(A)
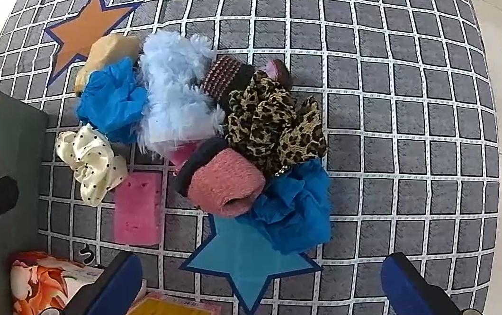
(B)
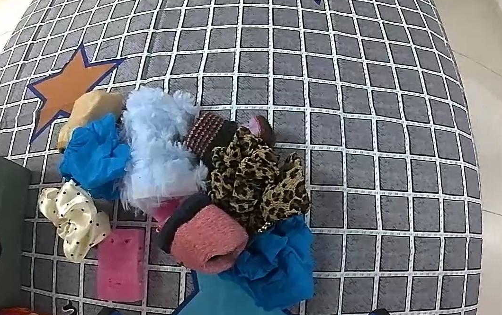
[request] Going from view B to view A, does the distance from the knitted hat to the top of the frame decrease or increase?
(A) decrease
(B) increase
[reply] A
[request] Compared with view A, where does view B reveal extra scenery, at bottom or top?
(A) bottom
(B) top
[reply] B
